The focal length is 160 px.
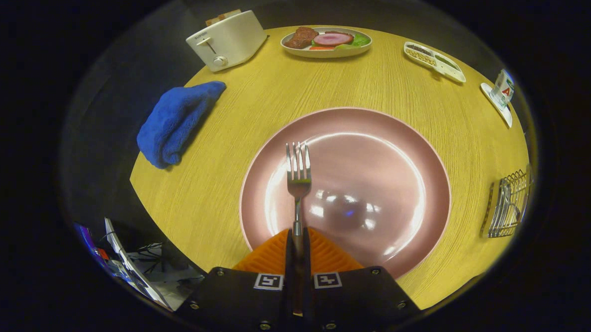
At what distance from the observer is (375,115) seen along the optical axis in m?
0.146

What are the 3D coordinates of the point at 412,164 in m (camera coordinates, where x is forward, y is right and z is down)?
(0.137, 0.119, -0.002)

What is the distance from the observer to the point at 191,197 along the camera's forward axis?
0.204 metres

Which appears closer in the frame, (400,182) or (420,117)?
(400,182)

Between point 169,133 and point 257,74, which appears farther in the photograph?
point 257,74

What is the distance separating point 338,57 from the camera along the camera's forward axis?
23.7cm

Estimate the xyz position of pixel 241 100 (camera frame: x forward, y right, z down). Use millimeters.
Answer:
(243, -91, -127)

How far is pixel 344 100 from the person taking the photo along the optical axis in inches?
7.79

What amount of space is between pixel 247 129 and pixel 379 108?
0.600 ft

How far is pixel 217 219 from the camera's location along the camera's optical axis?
183 mm

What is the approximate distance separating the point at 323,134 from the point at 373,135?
0.054 m

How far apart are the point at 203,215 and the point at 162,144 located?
13.7 centimetres

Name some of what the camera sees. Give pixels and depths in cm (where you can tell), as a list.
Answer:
- crumpled blue cloth [175, 121]: 18.9 cm
- wire cutlery holder [508, 206]
- round yellow wood-grain table [255, 106]: 22.9 cm
- white toaster [226, 40]
- divided white tray [435, 61]
- silver metal fork [298, 173]: 16.2 cm

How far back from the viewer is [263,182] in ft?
0.541

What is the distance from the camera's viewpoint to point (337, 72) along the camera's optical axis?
8.72 inches

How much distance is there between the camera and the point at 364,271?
6.5cm

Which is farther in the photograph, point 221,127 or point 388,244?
point 221,127

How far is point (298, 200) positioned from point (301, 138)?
0.073 meters
